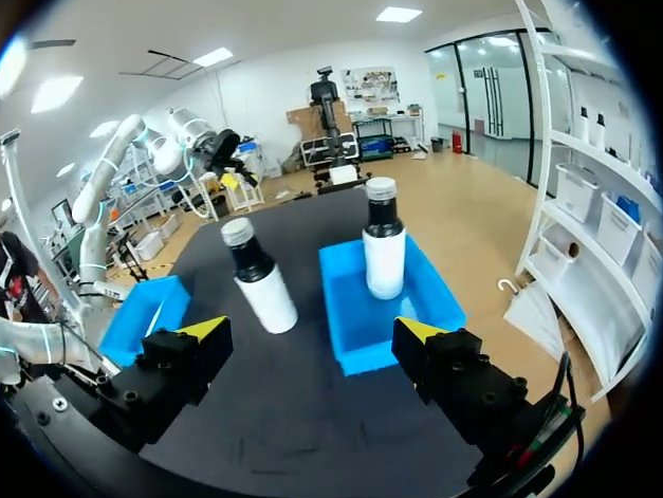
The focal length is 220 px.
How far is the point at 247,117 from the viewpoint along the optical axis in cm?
347.8

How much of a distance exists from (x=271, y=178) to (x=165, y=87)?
3.22m

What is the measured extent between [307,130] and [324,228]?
3.47m

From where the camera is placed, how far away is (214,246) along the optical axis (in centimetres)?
63.8

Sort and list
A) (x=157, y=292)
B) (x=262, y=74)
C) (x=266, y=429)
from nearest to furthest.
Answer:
1. (x=266, y=429)
2. (x=157, y=292)
3. (x=262, y=74)

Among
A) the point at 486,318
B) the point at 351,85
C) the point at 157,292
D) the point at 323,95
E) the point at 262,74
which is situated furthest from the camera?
the point at 351,85

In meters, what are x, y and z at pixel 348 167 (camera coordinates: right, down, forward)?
(0.207, -0.966, 2.535)

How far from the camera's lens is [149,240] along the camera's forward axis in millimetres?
2239

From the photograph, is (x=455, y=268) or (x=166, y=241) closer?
(x=455, y=268)

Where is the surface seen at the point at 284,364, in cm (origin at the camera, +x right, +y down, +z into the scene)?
(-6.9, 17.7, 30.4)

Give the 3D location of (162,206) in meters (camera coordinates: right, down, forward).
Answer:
(-3.076, -0.757, 3.174)

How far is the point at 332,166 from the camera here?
2.61 meters

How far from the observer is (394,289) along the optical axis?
0.36 metres

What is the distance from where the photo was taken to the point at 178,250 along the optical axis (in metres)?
2.28

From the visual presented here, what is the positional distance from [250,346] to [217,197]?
2.94 metres

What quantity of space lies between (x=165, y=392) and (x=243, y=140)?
4.11 m

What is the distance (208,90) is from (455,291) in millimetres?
4859

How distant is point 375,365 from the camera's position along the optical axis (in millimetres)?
269

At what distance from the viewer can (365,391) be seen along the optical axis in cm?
25.0

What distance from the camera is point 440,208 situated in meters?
2.07

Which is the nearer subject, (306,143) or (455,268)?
(455,268)

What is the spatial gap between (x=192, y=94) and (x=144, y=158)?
1.65 meters

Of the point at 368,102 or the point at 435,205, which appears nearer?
the point at 435,205
